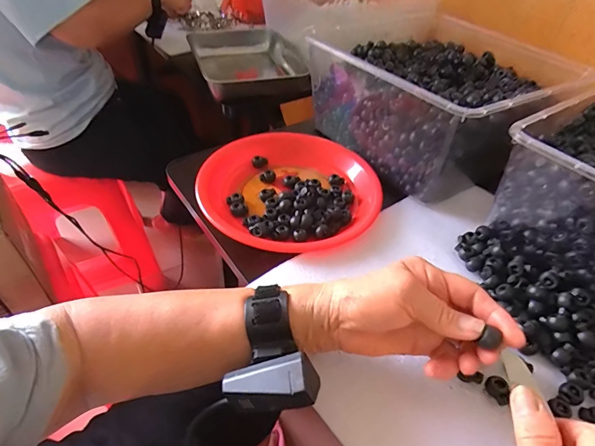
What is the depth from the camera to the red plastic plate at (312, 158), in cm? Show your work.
Edge pixels: (195, 192), (382, 192)
Real size across the line of sight: about 24.5 cm
Size in the image = 382 - 195 = 187 px
Focal length: about 380 px
Depth = focal length * real size / size in the image = 380 * 24.5 / 187 = 49.8 cm
